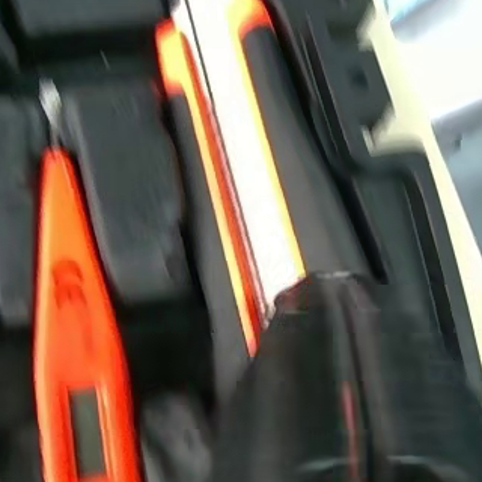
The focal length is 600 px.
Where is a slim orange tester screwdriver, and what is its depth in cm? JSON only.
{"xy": [82, 380], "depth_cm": 11.3}
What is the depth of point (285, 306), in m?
0.085
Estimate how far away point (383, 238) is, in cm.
12.8
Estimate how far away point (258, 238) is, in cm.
12.6
